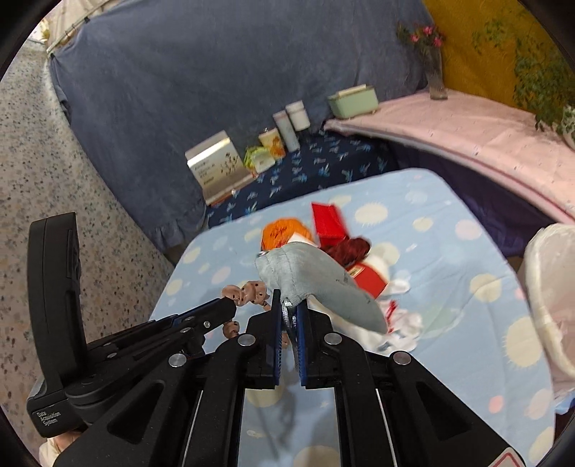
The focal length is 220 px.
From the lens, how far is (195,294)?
419 mm

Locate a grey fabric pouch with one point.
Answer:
(316,283)

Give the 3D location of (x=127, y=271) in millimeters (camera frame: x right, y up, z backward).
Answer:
(-558, -101, -617)

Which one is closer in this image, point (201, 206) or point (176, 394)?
point (176, 394)

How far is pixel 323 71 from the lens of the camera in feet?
2.56

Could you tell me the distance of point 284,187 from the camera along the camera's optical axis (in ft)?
2.25

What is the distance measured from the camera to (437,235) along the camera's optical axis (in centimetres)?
28.2

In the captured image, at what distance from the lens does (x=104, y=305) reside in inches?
18.80

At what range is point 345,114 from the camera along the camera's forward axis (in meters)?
0.79

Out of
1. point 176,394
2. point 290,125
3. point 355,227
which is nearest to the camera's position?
point 176,394

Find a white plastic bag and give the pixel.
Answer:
(549,294)

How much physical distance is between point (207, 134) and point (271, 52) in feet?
1.52

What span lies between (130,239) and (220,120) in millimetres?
611

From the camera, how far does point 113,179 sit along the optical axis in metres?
0.70

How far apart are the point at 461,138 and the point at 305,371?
581 mm

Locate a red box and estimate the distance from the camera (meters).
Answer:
(329, 219), 0.353 meters

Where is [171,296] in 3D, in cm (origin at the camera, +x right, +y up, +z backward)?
(-27.0, -12.7, -45.1)

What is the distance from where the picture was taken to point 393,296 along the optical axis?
248mm

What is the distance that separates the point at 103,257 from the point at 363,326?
0.77 m
